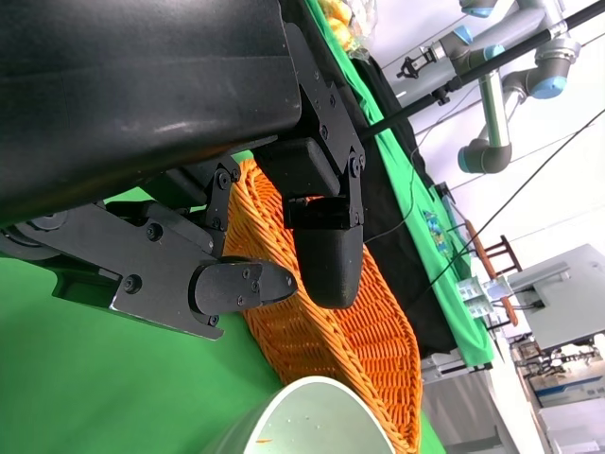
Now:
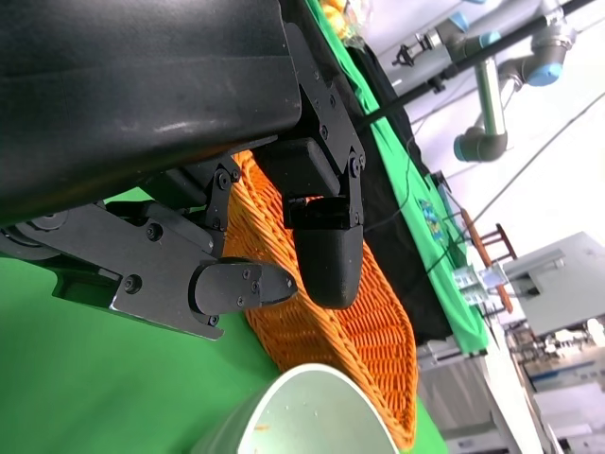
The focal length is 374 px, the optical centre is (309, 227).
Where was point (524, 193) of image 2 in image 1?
[528, 205]
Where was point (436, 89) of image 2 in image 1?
[440, 101]
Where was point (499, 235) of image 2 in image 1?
[504, 247]
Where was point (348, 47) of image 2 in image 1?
[353, 59]
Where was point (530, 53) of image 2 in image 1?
[534, 66]
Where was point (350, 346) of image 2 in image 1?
[354, 358]
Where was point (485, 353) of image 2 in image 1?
[490, 367]
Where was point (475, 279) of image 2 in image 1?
[479, 291]
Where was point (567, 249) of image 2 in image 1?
[572, 261]
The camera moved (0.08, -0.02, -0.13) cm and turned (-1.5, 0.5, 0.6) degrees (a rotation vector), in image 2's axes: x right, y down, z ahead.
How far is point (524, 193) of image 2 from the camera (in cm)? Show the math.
Match in image 1: (528, 205)
Lens distortion: small
Corrected for the turn = (528, 205) rotated by (1.5, -0.5, -0.6) degrees = (524, 193)
Disparity in x = 524 - 524 = 0 px, too small to triangulate
Estimated depth: about 187.0 cm
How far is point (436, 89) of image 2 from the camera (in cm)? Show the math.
Match in image 1: (440, 101)
Lens distortion: small
Corrected for the turn = (440, 101) rotated by (1.5, -0.5, -0.6) degrees = (436, 89)
Disparity in x = 436 - 436 = 0 px, too small to triangulate
Estimated depth: about 80.5 cm
